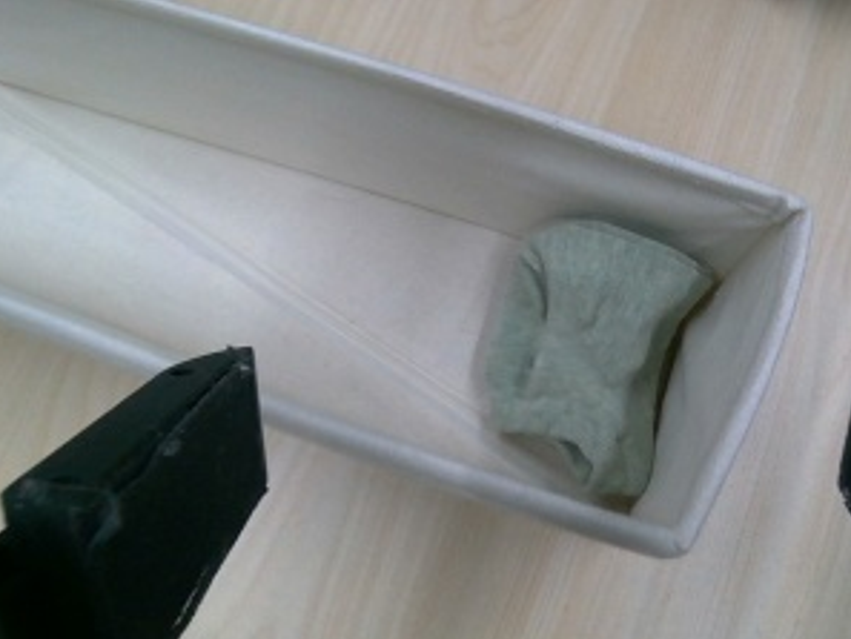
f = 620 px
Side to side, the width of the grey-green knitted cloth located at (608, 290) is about six centimetres.
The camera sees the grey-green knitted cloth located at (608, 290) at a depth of twenty centimetres.
